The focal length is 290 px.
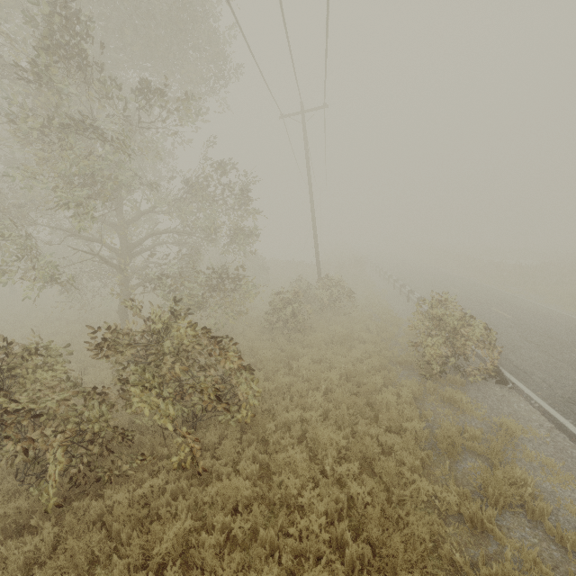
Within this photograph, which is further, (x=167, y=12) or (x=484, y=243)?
(x=484, y=243)

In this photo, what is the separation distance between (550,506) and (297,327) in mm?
10237

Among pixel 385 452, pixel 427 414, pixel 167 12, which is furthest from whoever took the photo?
pixel 167 12

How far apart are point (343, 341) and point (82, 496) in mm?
9876

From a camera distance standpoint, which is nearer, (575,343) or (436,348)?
(436,348)

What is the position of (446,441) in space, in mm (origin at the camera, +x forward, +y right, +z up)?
(6633, 3658, -3534)

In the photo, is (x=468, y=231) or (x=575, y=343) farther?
(x=468, y=231)

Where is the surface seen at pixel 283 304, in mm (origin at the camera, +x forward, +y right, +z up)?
(14070, -198, -813)

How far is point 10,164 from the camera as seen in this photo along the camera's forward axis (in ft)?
41.8

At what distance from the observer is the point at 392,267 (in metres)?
33.8

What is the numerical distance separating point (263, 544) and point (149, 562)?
73.8 inches

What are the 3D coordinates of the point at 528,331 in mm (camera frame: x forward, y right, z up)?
(13266, 11089, -2011)

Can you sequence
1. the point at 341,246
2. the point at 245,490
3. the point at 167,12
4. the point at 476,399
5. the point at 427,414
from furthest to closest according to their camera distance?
the point at 341,246 → the point at 167,12 → the point at 476,399 → the point at 427,414 → the point at 245,490

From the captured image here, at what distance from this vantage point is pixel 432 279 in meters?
26.1

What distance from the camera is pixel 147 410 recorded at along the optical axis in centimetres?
526

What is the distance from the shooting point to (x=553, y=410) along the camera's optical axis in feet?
25.8

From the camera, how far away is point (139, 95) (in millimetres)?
7211

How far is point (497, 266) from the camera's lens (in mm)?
26281

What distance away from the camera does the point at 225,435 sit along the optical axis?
24.6 ft
